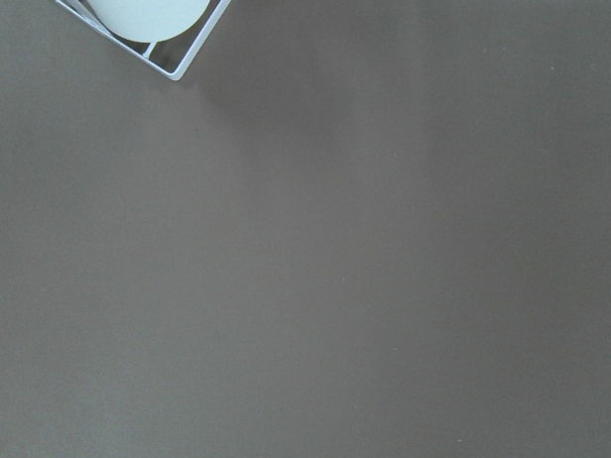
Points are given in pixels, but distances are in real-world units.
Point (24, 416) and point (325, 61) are 366 millimetres apart.
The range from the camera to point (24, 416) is 359 millimetres.
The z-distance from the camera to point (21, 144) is 356 millimetres.
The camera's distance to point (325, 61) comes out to 361 millimetres.
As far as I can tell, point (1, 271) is 357 millimetres from the camera.
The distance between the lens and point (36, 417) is 360 millimetres.
